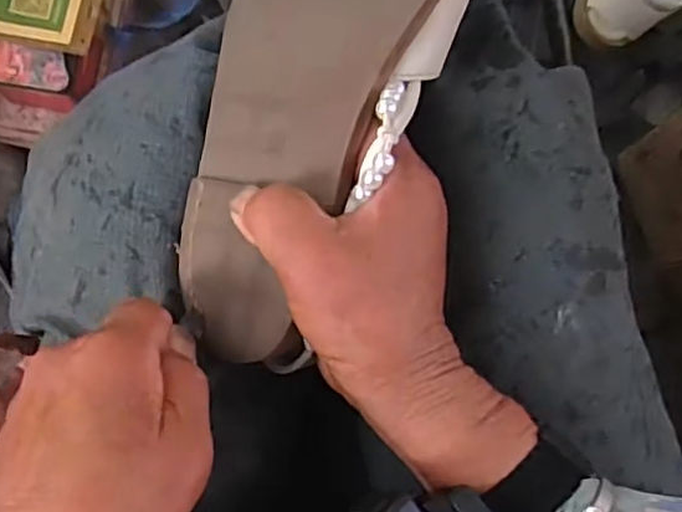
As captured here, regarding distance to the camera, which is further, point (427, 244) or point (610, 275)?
point (610, 275)

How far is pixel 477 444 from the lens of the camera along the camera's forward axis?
9.69 inches

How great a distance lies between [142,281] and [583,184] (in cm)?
18.1

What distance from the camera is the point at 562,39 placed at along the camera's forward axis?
1.734ft

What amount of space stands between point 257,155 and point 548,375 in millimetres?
142

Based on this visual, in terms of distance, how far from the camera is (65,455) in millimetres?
211

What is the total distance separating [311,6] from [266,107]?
0.04 meters

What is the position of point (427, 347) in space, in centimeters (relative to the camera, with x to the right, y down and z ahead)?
(3.0, 3.2, 25.4)

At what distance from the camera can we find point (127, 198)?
0.30 m

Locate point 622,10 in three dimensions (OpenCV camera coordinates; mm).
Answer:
(236, -204, 669)

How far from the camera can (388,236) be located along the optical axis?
0.26 meters

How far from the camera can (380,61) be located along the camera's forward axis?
268 millimetres

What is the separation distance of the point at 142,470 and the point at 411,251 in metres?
0.12

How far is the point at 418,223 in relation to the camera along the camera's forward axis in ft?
0.88

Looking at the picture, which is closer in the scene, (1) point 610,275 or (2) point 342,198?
(2) point 342,198

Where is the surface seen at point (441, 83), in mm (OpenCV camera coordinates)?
(39, -67, 306)

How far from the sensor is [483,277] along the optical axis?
29.2 cm

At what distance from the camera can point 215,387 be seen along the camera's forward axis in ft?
1.00

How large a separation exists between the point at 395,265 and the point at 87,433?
0.12 m

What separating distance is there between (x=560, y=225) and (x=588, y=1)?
46.2cm
